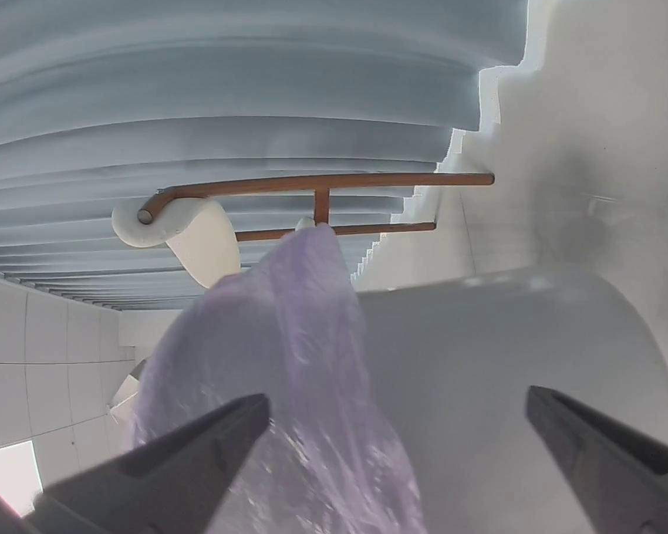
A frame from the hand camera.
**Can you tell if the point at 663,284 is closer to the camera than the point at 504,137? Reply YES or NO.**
YES

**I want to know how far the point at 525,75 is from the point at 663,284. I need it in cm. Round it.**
45 cm

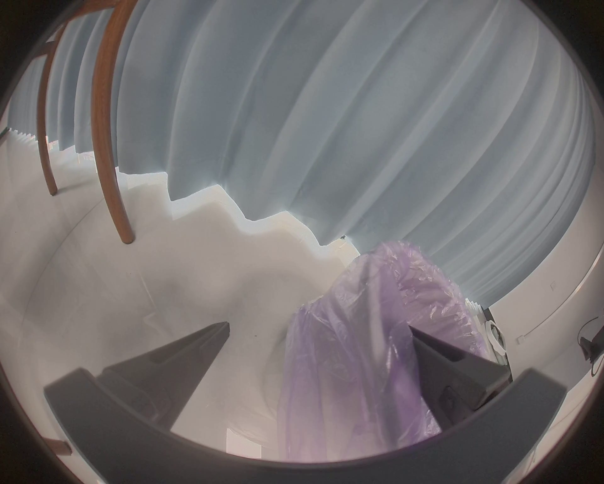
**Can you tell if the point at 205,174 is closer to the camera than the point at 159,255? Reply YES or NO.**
NO

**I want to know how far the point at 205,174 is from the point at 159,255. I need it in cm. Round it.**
21 cm

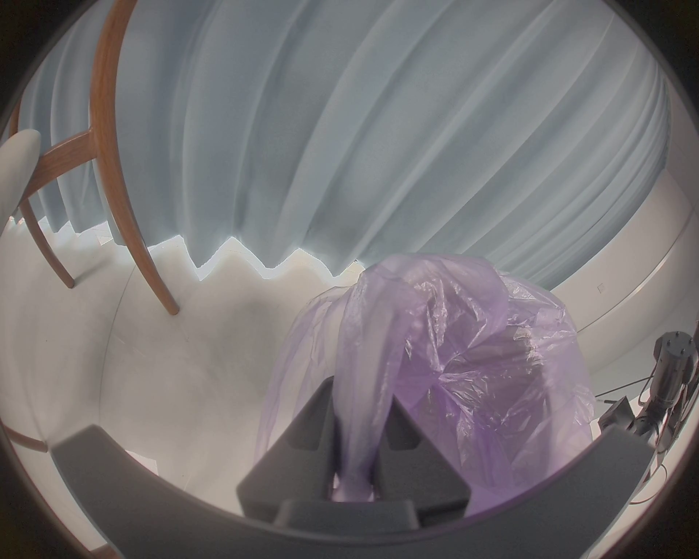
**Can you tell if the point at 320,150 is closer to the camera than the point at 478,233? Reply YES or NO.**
YES

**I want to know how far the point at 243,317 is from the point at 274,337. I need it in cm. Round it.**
9 cm

